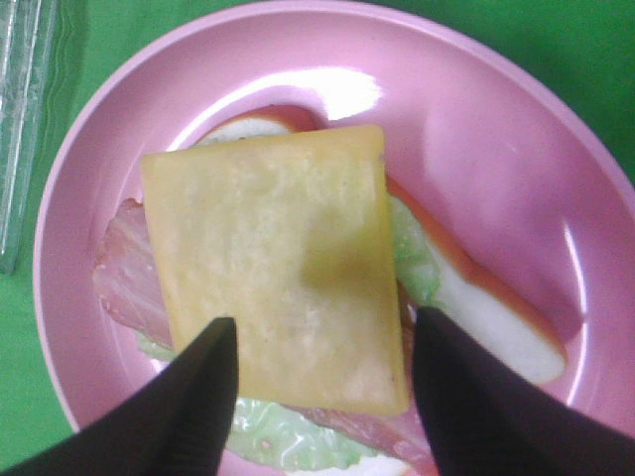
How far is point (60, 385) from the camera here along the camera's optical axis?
19.1 centimetres

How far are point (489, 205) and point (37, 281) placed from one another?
16.3cm

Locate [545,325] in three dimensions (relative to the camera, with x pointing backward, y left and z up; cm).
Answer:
(-15.1, -6.9, -3.2)

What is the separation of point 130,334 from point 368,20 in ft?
0.499

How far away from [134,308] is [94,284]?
19 mm

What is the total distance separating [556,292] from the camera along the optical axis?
6.06 inches

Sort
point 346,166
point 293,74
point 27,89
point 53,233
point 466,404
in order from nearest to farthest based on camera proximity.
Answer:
point 466,404 < point 346,166 < point 293,74 < point 53,233 < point 27,89

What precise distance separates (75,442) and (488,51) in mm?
119

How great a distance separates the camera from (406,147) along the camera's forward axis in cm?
16.0

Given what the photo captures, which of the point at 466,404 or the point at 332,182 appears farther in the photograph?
the point at 332,182

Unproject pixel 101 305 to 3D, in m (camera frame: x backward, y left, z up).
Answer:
(-0.203, 0.088, -0.035)

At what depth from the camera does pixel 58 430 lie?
0.242 metres

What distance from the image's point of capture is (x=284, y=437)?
0.173m

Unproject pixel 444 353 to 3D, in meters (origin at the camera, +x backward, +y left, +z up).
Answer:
(-0.096, -0.024, -0.026)

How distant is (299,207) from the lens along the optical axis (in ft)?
0.466

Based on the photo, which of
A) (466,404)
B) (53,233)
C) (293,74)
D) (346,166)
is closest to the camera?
(466,404)

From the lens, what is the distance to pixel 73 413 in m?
0.192

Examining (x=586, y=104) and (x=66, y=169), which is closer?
(x=586, y=104)

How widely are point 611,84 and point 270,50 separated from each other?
0.103 meters

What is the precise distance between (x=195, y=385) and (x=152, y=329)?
103 mm

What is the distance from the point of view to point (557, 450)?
0.210ft

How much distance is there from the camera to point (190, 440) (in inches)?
3.23

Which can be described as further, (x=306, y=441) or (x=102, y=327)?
(x=102, y=327)
